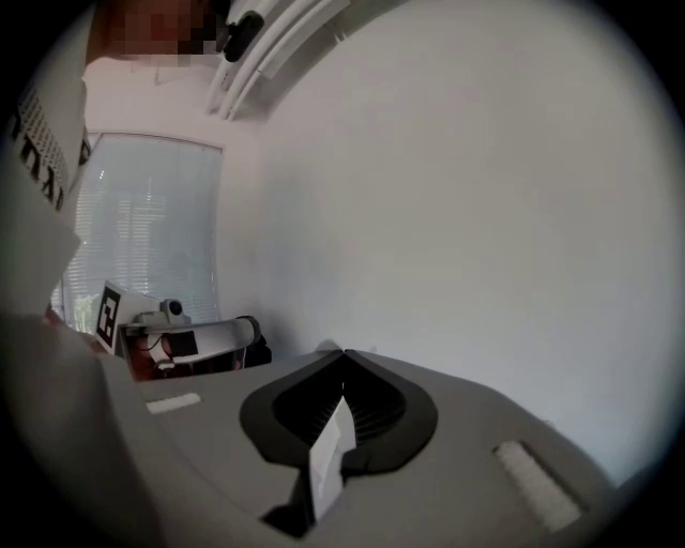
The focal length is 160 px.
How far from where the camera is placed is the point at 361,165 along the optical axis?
51.2cm

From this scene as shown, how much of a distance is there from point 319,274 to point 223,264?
829 mm

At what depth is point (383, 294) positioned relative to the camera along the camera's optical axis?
505mm

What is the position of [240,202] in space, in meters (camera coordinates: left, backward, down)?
(0.835, -1.126, -0.563)

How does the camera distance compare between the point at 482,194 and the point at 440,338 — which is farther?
the point at 440,338

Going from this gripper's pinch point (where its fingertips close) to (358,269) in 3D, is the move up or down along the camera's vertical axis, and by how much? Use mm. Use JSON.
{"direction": "up", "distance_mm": 63}

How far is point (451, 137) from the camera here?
1.016 ft

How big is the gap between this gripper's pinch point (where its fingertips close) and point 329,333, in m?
0.62

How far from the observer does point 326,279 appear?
666 mm

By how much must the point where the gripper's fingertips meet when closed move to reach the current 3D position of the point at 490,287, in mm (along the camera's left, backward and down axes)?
(-361, -200, -16)

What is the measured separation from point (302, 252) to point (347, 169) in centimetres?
41.9

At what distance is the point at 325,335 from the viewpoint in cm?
69.7

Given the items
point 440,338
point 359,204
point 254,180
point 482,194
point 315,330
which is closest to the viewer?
point 482,194

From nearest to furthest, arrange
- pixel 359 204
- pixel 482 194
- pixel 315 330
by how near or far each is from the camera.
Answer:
pixel 482 194
pixel 359 204
pixel 315 330

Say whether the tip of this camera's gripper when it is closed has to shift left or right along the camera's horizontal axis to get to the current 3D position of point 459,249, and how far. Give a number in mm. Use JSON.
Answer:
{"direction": "right", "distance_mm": 298}

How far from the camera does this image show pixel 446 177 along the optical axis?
343 millimetres

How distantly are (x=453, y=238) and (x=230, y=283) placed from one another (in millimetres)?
1306

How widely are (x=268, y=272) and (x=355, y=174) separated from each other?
2.705 ft

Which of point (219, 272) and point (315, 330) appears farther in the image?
point (219, 272)

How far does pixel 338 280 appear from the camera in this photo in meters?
0.62

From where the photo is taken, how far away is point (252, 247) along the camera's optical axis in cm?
118.9

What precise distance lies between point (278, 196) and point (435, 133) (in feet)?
2.83

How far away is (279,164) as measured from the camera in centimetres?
89.1

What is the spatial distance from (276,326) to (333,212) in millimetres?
824

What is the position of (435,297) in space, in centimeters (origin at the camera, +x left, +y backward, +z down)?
(-25.0, -40.2, 6.8)

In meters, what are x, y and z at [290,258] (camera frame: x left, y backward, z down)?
(0.280, -0.837, -0.072)

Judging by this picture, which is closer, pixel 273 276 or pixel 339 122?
pixel 339 122
